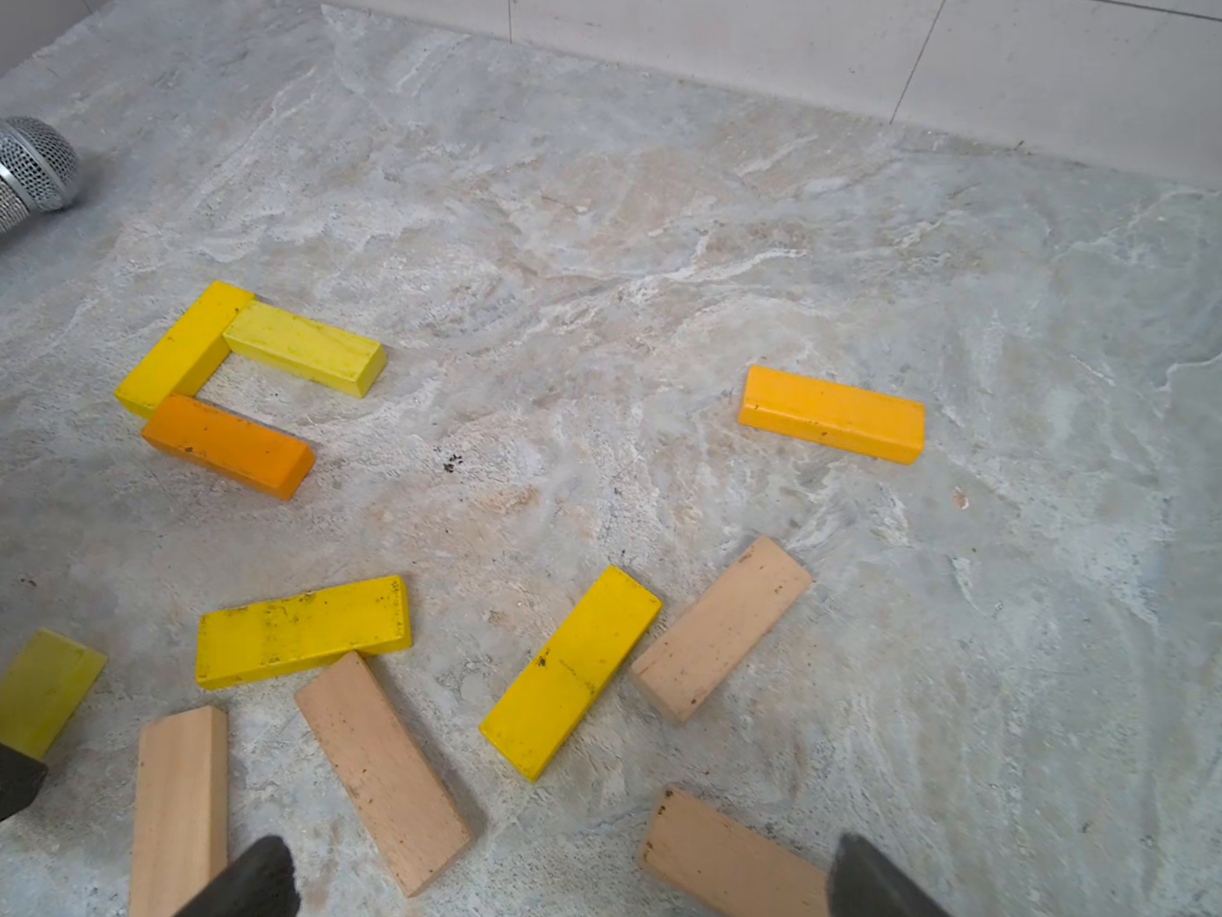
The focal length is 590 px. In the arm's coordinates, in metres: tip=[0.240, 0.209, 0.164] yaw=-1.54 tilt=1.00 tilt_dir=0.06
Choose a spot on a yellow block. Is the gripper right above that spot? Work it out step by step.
Yellow block: pixel (551, 696)
Going straight down, the gripper lands at: (567, 886)
Gap right in the image ≈ -0.007 m
Gap up in the image ≈ 0.063 m
Image right, in the arm's axes = (cos(yaw), sin(yaw)) = (cos(-1.54), sin(-1.54)) = (0.031, -1.000)
Image up, in the arm's axes = (-sin(yaw), cos(yaw)) = (1.000, 0.031)
Move = gap right × image right + gap up × image up = -0.007 × (0.031, -1.000) + 0.063 × (1.000, 0.031) = (0.063, 0.009) m
Target = tip + move = (0.240, 0.209) + (0.063, 0.009) = (0.303, 0.218) m
Distance to move = √(0.063² + 0.009²) = 0.064 m
Lined up (within 0.02 m)? 0.064 ≥ 0.02, so no
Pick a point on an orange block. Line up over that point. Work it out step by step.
Orange block: pixel (194, 432)
Going straight down, the gripper lands at: (567, 886)
Gap right in the image ≈ -0.197 m
Gap up in the image ≈ 0.191 m
Image right, in the arm's axes = (cos(yaw), sin(yaw)) = (cos(-1.54), sin(-1.54)) = (0.031, -1.000)
Image up, in the arm's axes = (-sin(yaw), cos(yaw)) = (1.000, 0.031)
Move = gap right × image right + gap up × image up = -0.197 × (0.031, -1.000) + 0.191 × (1.000, 0.031) = (0.185, 0.203) m
Target = tip + move = (0.240, 0.209) + (0.185, 0.203) = (0.425, 0.412) m
Distance to move = √(0.185² + 0.203²) = 0.275 m
Lined up before the move (within 0.02 m)? 0.275 ≥ 0.02, so no
